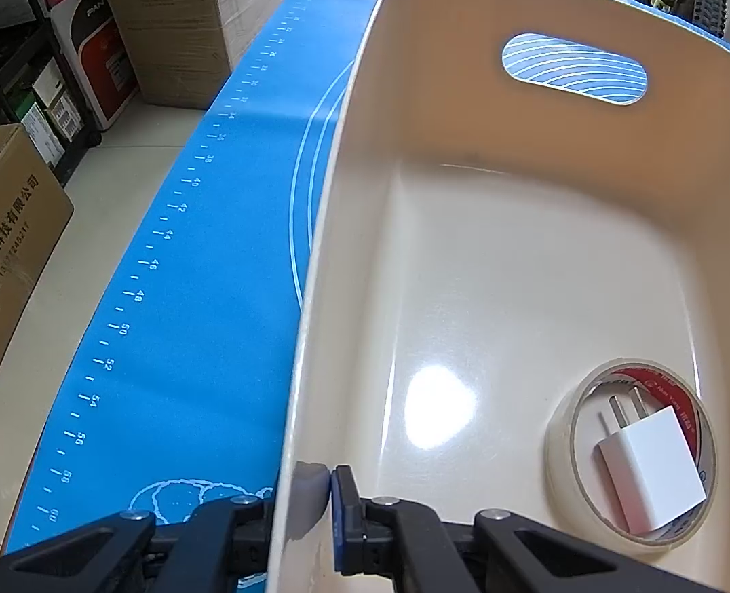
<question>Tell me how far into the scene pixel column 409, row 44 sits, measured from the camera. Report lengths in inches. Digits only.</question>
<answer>8.8</answer>
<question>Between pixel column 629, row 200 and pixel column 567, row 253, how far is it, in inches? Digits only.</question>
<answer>2.6</answer>
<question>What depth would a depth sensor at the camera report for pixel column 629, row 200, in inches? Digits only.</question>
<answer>10.9</answer>
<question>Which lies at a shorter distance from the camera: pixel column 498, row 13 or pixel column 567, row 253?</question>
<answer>pixel column 498, row 13</answer>
